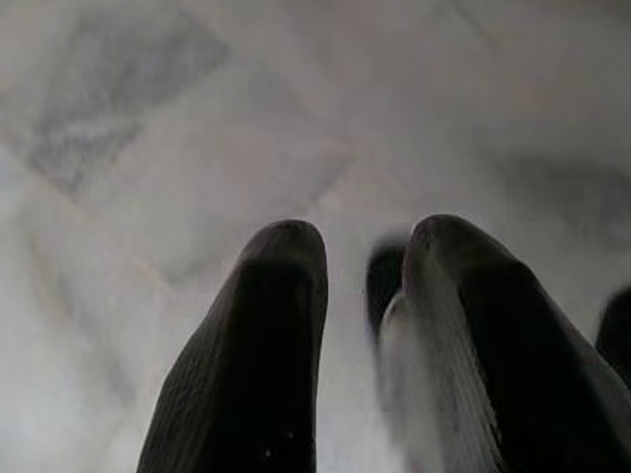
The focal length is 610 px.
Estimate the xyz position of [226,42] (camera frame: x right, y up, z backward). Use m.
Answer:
(-0.101, 0.221, -0.675)

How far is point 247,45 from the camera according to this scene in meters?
0.673

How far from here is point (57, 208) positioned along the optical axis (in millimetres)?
690

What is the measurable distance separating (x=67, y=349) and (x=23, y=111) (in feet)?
0.913

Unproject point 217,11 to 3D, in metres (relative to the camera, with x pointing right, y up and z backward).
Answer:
(-0.112, 0.258, -0.676)

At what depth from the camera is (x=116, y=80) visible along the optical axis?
686 millimetres

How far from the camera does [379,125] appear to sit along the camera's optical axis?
2.172 feet

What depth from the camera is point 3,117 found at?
2.286ft

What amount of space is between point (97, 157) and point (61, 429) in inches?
12.08

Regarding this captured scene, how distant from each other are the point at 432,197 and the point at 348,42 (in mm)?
198

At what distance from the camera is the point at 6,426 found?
0.696 metres

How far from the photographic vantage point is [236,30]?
2.211 ft

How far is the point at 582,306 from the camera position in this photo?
25.38 inches

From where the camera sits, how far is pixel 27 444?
2.276 feet

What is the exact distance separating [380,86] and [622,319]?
358 millimetres

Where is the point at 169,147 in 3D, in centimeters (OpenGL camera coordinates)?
(-16.4, 10.1, -68.0)

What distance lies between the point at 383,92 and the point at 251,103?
0.148 m

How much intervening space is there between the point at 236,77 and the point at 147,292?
0.261 meters
